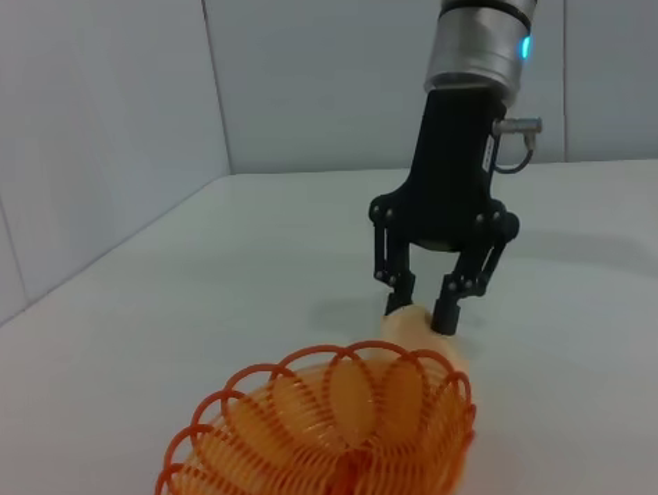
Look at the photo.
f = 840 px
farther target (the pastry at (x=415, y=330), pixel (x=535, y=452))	The pastry at (x=415, y=330)
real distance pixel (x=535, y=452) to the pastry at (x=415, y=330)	4 inches
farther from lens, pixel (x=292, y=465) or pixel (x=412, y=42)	Pixel (x=412, y=42)
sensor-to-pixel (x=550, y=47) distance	34 inches
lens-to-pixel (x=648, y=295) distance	23 inches
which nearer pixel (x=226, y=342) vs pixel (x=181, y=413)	Pixel (x=181, y=413)
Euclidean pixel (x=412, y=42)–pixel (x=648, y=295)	16 inches
